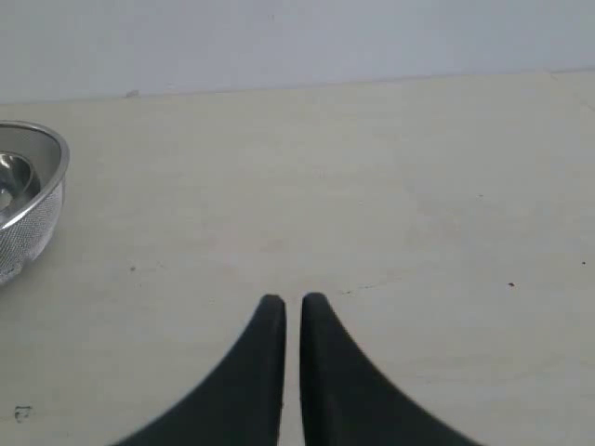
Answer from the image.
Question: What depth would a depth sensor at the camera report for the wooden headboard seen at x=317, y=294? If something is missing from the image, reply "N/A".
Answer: N/A

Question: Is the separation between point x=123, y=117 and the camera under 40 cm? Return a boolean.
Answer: false

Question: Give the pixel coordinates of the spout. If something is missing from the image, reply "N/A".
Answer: N/A

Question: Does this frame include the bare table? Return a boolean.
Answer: true

